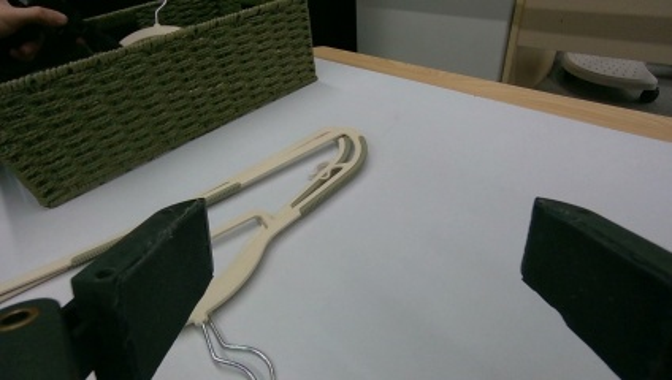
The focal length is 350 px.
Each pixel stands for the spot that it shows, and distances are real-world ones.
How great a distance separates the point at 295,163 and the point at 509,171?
0.668ft

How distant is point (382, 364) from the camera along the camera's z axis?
0.192 metres

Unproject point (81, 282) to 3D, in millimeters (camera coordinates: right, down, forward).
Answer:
(-42, 16, 57)

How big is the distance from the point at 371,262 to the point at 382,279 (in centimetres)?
1.7

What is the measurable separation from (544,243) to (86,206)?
0.397 m

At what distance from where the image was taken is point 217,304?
0.758ft

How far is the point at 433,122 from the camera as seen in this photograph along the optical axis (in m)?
0.387

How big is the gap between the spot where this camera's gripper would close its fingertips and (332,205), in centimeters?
19.0

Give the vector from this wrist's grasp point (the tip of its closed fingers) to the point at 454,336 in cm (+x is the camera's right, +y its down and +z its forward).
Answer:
(6.0, 7.9, 8.8)

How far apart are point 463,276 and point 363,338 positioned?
0.260ft

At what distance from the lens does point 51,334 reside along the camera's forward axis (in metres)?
0.051

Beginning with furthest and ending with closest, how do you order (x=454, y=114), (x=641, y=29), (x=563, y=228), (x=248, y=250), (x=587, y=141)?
1. (x=641, y=29)
2. (x=454, y=114)
3. (x=587, y=141)
4. (x=248, y=250)
5. (x=563, y=228)

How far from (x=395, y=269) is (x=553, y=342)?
9.9 centimetres

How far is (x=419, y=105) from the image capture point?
424 mm

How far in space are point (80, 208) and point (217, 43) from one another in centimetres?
23.0

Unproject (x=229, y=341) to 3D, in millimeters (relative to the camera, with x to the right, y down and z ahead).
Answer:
(-67, 95, 215)

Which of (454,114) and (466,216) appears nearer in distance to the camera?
(466,216)

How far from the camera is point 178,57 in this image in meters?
0.374

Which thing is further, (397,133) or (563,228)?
(397,133)

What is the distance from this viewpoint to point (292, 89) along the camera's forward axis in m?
0.495

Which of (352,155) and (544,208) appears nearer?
(544,208)

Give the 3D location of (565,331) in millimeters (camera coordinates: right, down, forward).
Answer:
(131, 81, 194)

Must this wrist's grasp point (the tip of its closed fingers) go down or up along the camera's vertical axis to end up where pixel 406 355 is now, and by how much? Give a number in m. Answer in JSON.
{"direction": "down", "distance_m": 0.088}

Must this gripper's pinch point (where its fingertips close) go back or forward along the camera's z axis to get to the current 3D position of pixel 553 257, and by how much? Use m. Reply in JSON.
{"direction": "back", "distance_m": 0.030}

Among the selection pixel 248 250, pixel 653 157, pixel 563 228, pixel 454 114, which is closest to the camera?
pixel 563 228

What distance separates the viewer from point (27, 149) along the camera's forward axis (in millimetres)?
316

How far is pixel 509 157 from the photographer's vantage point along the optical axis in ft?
1.057
